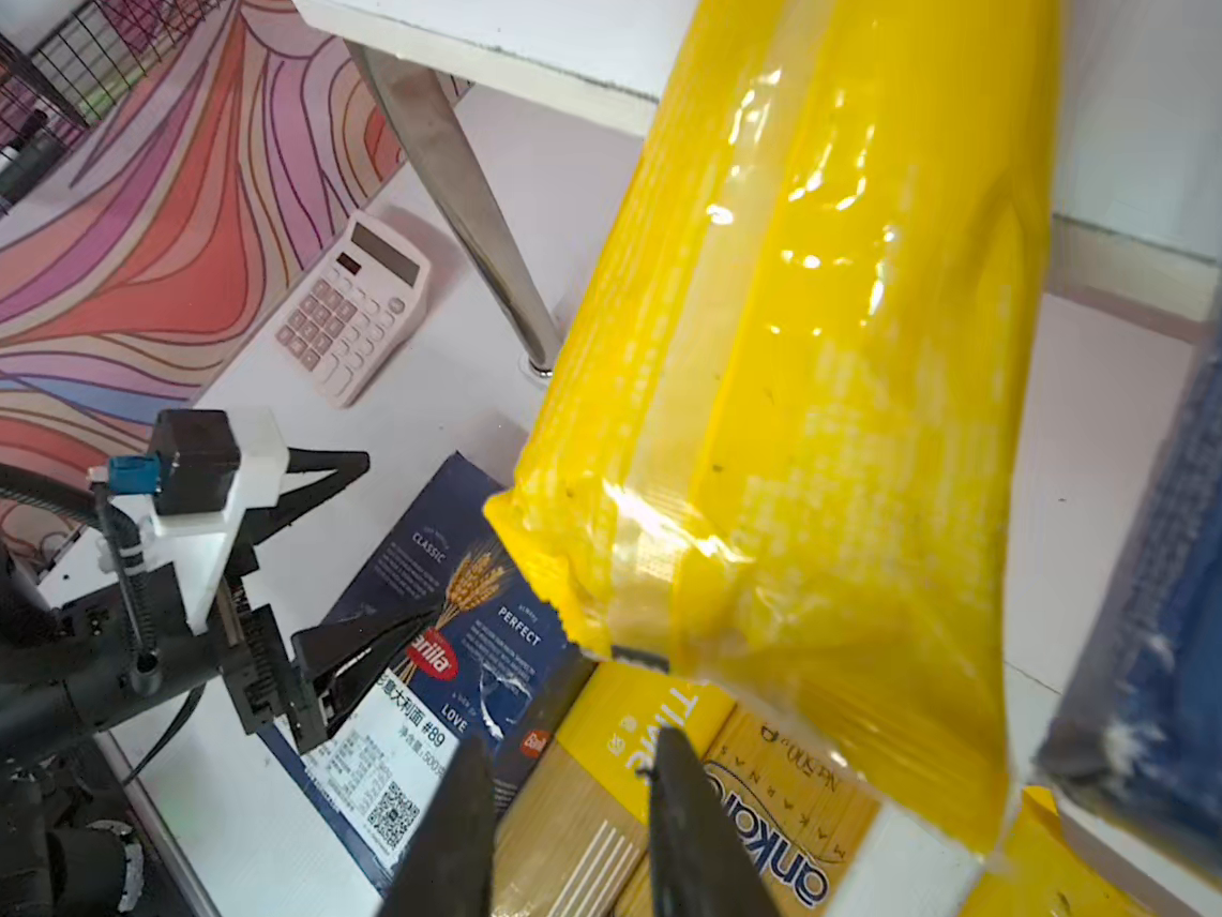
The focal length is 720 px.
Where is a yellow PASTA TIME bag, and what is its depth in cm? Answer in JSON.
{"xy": [753, 511], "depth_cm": 11.1}
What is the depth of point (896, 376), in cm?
11.3
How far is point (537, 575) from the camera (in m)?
0.133
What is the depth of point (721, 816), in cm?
7.6
